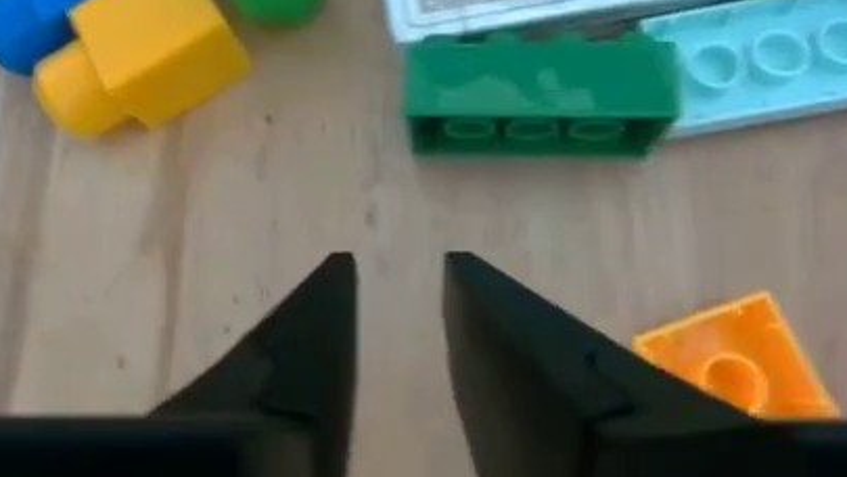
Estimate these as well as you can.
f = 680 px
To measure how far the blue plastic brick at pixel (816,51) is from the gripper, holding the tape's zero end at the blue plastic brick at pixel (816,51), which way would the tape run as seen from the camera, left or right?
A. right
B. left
B
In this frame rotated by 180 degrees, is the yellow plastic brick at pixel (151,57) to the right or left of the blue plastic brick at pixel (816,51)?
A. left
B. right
B
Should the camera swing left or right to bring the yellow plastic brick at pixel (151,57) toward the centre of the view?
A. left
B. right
A
